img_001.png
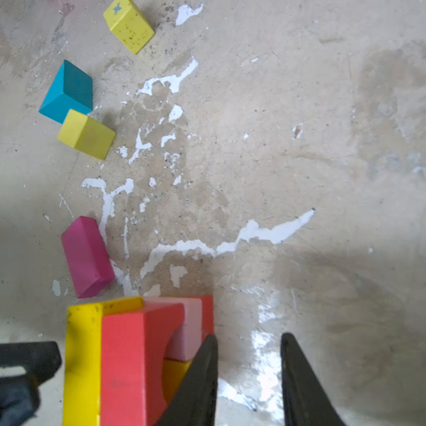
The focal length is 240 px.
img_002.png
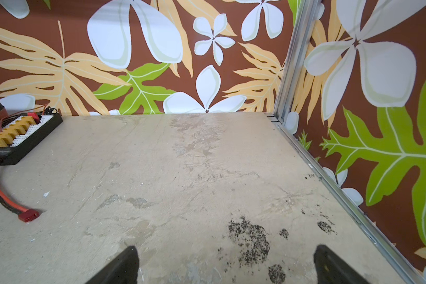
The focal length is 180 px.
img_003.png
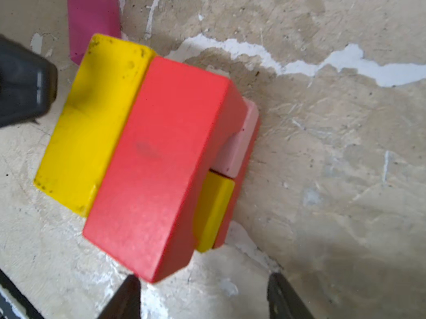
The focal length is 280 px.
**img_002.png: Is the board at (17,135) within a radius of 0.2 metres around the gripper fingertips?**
no

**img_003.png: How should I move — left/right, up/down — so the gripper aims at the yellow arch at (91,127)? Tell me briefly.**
Shift it 0.037 metres to the left and 0.047 metres up.

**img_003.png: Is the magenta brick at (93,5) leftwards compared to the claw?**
yes

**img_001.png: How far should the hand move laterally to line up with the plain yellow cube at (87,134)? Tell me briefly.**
Just about 0.140 metres to the left.

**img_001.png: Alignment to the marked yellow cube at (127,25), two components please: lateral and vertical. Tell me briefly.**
0.108 metres to the left and 0.132 metres up.

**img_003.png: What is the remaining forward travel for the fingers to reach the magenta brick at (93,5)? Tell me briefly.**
Roughly 0.124 metres ahead of the tips.

